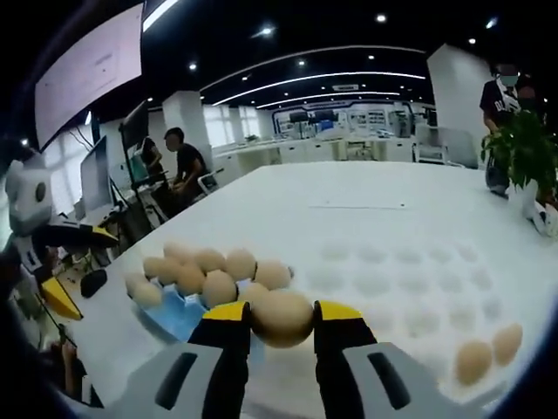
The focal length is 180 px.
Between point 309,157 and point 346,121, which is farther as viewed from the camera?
point 346,121

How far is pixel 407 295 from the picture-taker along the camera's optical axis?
0.151 m

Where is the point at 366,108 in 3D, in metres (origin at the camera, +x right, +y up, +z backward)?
(2.905, 3.682, -5.065)

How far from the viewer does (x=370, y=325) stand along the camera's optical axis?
13.4 centimetres

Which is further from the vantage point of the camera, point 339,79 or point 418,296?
point 339,79

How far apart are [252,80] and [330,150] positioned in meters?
3.554

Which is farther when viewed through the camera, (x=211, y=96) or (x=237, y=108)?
(x=237, y=108)

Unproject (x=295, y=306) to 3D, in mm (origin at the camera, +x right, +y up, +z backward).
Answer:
(7, -49, -90)

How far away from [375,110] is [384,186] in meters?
6.371

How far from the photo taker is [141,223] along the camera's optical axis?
4.844ft

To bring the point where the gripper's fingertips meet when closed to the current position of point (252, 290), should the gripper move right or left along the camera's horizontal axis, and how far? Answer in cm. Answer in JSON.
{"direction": "left", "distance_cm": 4.1}

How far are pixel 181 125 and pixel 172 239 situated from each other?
4167mm

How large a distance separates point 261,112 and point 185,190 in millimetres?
5563

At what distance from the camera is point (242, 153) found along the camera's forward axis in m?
3.121

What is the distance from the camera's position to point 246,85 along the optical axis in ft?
13.953

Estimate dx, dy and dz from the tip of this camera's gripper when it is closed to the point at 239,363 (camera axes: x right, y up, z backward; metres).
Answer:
(-0.029, -0.005, 0.072)

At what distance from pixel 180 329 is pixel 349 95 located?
694.1 cm

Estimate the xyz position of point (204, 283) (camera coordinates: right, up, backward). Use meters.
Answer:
(-0.091, -0.079, -0.193)

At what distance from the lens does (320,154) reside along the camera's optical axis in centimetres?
250.9

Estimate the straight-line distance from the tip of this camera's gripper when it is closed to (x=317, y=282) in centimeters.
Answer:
7.6

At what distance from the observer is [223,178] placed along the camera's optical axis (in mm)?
3307

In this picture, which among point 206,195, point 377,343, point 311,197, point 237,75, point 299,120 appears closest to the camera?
point 377,343

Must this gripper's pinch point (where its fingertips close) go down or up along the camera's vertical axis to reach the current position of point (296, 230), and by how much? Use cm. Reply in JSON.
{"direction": "up", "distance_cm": 2.5}

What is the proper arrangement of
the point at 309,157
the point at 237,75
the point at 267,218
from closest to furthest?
the point at 267,218, the point at 309,157, the point at 237,75

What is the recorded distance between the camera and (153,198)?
1.721 m

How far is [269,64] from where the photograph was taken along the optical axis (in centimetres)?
322.5

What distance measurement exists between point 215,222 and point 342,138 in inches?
100.54
